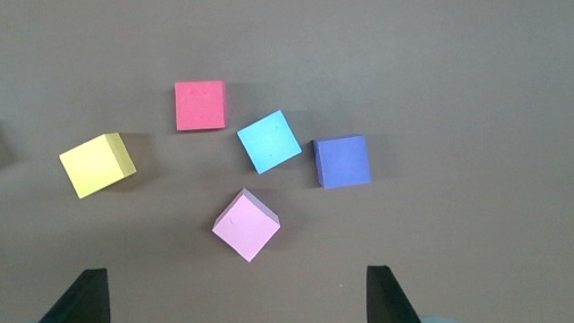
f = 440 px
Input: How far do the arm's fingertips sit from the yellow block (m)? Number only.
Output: 0.425
